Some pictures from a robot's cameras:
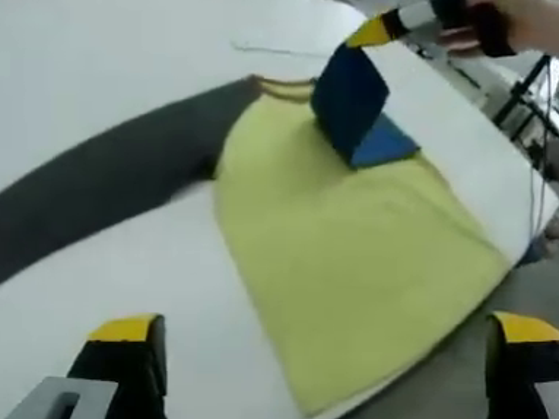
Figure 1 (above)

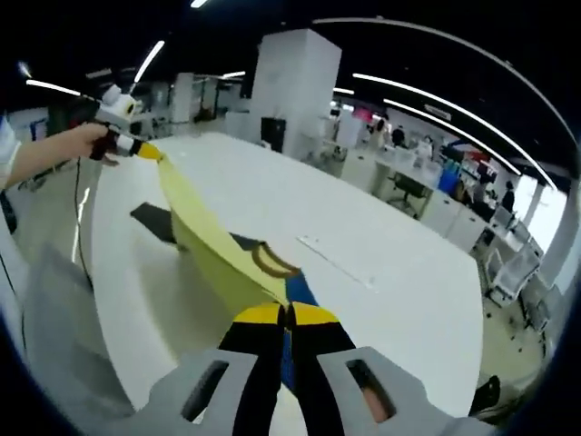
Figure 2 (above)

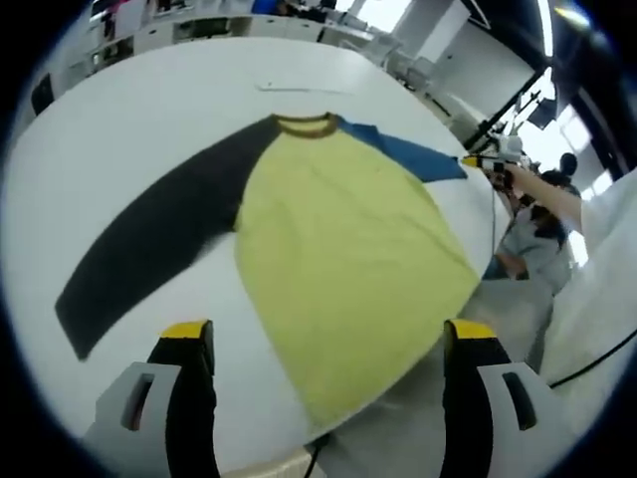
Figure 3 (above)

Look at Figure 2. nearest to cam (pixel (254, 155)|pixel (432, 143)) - pixel (254, 155)
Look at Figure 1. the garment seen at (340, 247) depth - 0.308 meters
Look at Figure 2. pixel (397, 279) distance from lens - 0.477 meters
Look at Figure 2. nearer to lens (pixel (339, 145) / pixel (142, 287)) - pixel (142, 287)
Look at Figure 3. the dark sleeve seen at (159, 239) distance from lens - 0.181 meters
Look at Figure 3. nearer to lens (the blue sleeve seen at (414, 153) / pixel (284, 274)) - pixel (284, 274)
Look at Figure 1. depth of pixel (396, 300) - 0.285 meters
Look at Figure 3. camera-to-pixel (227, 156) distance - 0.261 meters
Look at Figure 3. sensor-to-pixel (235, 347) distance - 0.169 meters
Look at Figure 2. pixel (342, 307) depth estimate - 0.384 meters
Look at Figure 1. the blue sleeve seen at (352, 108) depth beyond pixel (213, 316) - 0.109 meters
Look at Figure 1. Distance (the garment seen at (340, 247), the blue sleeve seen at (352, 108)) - 0.161 meters
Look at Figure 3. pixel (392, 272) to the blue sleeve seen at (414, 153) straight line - 0.323 meters
